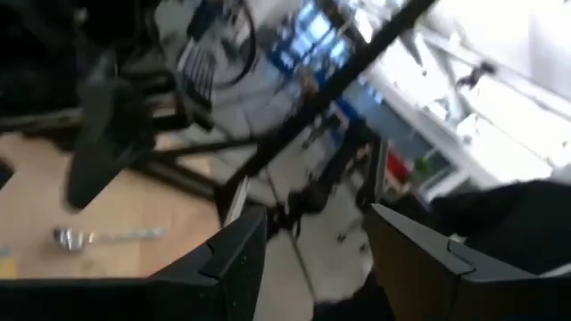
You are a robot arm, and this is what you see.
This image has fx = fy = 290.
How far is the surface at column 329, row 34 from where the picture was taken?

about 443.6 centimeters

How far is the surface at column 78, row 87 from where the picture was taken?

about 17.8 centimeters

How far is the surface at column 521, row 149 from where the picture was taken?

about 397.7 centimeters

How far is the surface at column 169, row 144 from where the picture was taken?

about 71.9 centimeters

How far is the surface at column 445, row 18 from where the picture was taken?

about 426.5 centimeters

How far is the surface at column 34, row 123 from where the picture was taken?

about 19.2 centimeters

